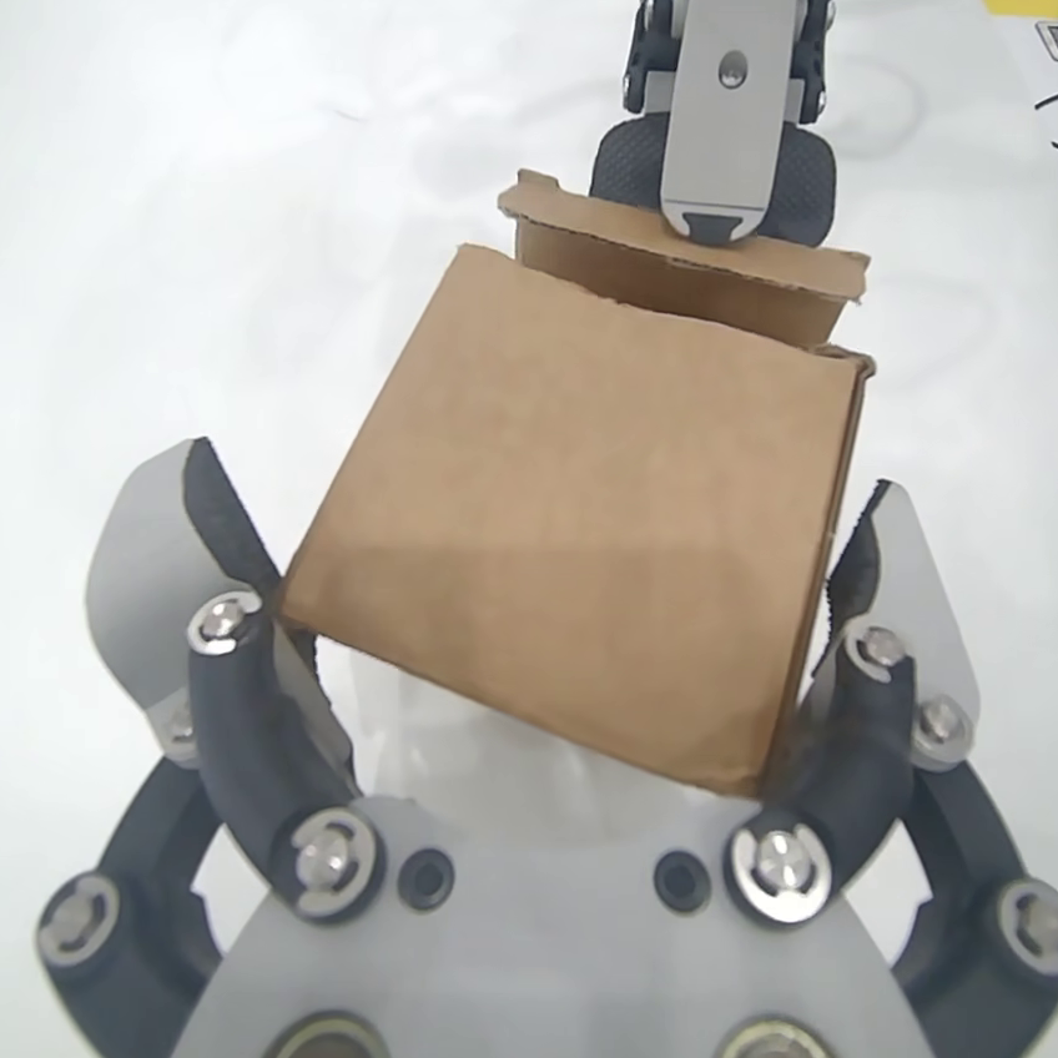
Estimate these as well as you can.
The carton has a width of 8.4cm.
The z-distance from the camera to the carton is 9.9cm.
